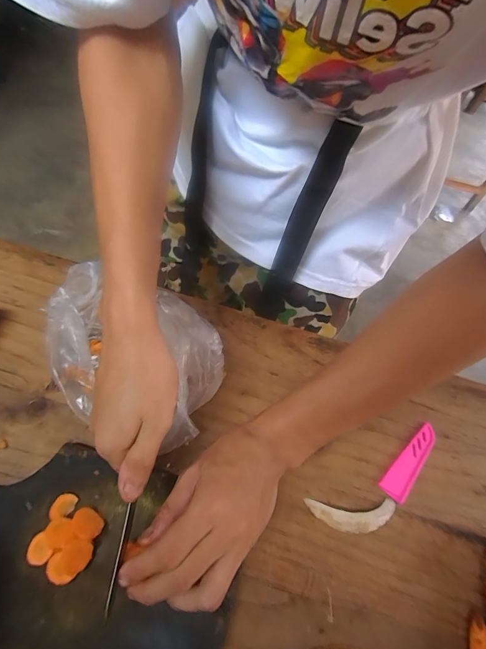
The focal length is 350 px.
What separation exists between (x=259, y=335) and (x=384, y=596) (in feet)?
0.85

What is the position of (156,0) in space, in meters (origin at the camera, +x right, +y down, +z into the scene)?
(-0.061, -0.230, 0.251)

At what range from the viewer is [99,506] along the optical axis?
11.07 inches

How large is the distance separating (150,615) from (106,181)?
32.0 centimetres

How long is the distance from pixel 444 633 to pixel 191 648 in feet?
0.66

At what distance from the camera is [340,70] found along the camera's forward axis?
211 millimetres

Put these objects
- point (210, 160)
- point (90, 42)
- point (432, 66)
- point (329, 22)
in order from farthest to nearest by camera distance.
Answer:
point (210, 160) → point (90, 42) → point (432, 66) → point (329, 22)

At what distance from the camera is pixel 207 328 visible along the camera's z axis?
0.36 m

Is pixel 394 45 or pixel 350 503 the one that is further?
pixel 350 503

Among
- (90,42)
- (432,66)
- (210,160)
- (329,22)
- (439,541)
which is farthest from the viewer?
(210,160)

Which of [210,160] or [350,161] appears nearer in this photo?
[350,161]

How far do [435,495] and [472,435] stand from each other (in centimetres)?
8.6

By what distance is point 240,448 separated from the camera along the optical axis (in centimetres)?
27.3

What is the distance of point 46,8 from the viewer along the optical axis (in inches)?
8.97

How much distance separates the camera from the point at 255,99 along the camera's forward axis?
12.81 inches

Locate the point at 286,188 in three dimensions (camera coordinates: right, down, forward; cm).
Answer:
(4.6, -14.3, 36.8)

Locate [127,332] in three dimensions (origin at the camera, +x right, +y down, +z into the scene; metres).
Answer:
(-0.081, 0.006, 0.242)

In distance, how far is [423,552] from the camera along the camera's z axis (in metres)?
0.30

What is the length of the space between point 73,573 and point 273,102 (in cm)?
41.9

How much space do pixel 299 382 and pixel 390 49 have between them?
284mm

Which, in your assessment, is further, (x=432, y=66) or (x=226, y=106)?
(x=226, y=106)

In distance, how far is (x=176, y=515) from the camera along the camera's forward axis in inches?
10.20

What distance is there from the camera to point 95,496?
0.28 metres
